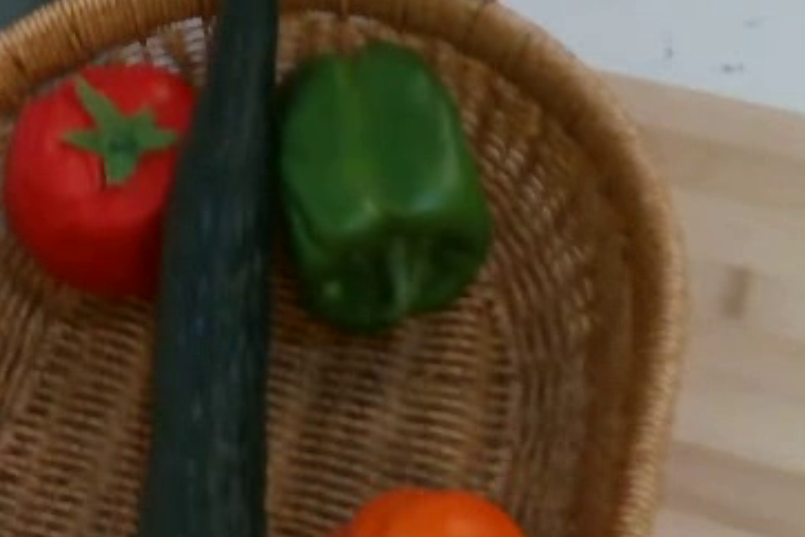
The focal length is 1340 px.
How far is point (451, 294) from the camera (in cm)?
45.2
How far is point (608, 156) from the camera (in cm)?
41.5
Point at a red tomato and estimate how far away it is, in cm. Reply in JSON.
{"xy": [92, 154], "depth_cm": 42.8}
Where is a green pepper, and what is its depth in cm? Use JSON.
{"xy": [384, 203], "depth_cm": 41.0}
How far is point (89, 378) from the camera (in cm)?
46.8
